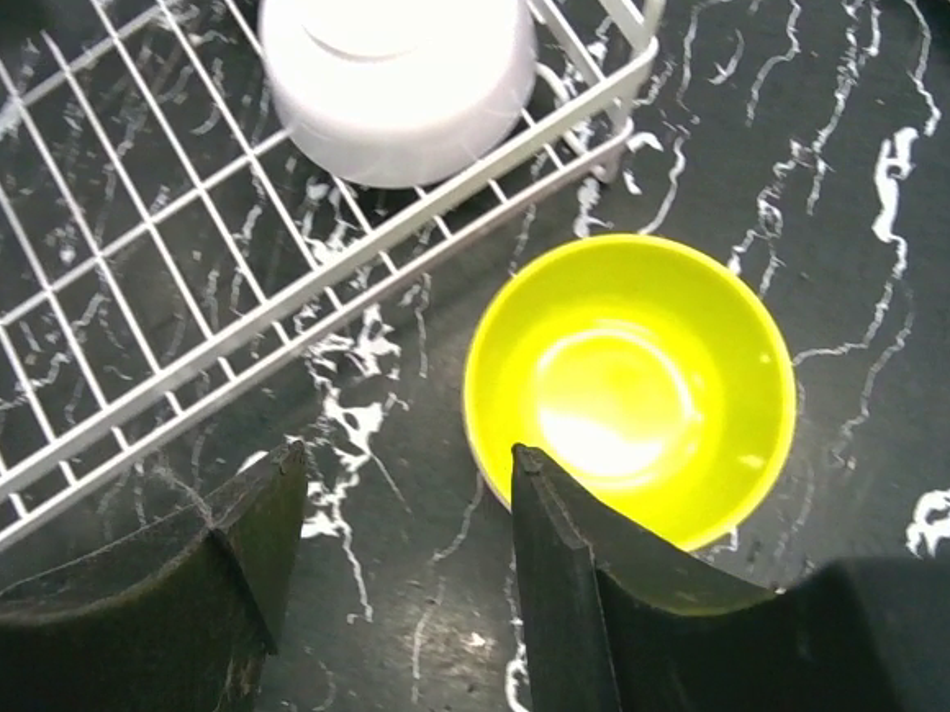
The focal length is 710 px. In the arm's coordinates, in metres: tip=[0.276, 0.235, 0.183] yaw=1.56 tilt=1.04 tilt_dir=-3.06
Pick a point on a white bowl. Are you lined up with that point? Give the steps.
White bowl: pixel (397, 53)
Spot straight below the gripper: (479, 476)
Offset right in the picture ≈ -0.015 m
Offset up in the picture ≈ 0.139 m
Picture right, in the arm's axes = (cos(yaw), sin(yaw)) = (cos(1.56), sin(1.56)) = (0.011, 1.000)
Picture up, in the arm's axes = (-sin(yaw), cos(yaw)) = (-1.000, 0.011)
Move = offset right · picture right + offset up · picture up = -0.015 · (0.011, 1.000) + 0.139 · (-1.000, 0.011) = (-0.139, -0.013) m
Target = tip + move = (0.276, 0.235) + (-0.139, -0.013) = (0.137, 0.222) m
Length of the move = √((-0.139)² + (-0.013)²) = 0.140 m
Lined up (within 0.02 m)? 0.140 ≥ 0.02, so no
